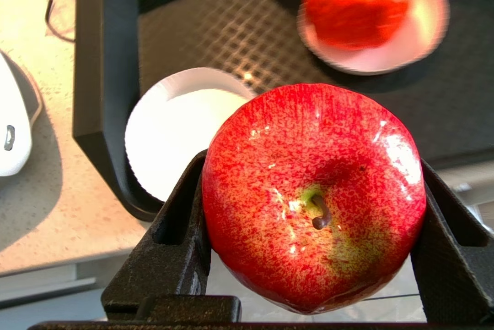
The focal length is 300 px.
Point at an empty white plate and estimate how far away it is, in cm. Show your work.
Position in the image: (172, 128)
Edge pixels: (133, 172), (220, 71)
Size in pixels = √((220 - 133)² + (172 - 71)²) = 133 px
Real size ≈ 10.1 cm
Distance = focal length × real size / size in pixels = 300 × 10.1 / 133 = 22.8 cm
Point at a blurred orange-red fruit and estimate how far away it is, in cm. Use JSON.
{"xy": [355, 18], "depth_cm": 21.0}
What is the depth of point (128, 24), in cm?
25.7
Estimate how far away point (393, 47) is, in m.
0.231
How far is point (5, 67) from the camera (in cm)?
22.6
